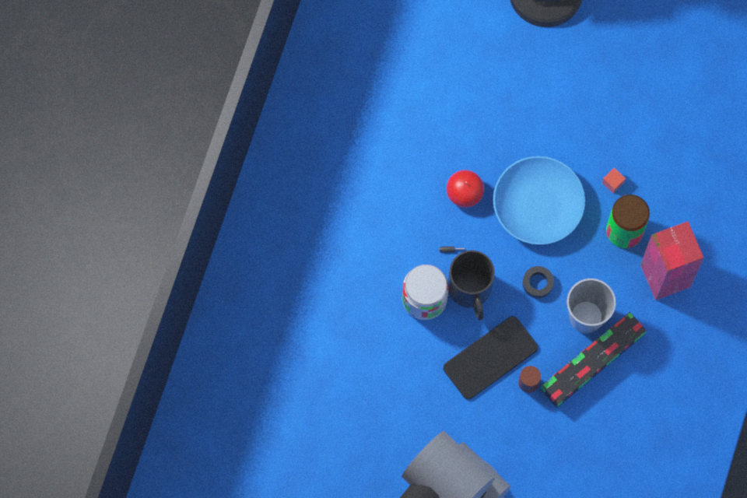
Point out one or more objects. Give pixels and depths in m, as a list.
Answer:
- can [627, 221]: 5.251 m
- cylinder [529, 379]: 5.246 m

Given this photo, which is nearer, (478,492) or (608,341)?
(478,492)

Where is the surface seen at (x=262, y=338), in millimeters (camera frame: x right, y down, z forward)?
(-193, 157, 5314)

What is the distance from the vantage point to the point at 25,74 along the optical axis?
6.199 meters

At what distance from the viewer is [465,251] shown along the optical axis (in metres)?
5.260

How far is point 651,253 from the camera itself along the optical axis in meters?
5.224

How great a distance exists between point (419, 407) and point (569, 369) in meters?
0.267

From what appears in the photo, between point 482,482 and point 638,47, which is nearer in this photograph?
point 482,482

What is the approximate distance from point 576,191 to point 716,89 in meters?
0.323

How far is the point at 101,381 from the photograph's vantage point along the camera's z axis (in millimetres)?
6034

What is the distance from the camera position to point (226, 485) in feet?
17.207

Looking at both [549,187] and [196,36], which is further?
[196,36]

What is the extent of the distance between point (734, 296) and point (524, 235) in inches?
15.17

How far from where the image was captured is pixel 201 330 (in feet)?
17.442

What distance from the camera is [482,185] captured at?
5344 millimetres

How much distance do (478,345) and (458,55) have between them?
53.6cm

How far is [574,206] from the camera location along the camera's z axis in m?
5.367

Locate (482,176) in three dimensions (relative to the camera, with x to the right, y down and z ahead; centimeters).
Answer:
(19.4, -12.9, 539.7)
